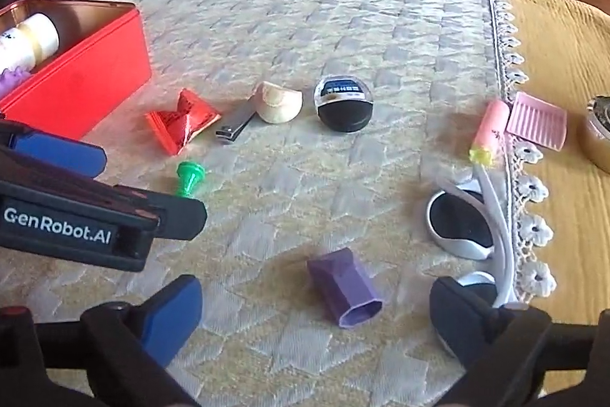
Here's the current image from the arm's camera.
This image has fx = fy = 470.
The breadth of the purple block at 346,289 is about 0.9 inches.
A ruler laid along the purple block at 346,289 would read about 1.4 inches.
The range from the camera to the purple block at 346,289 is 7.7 inches.
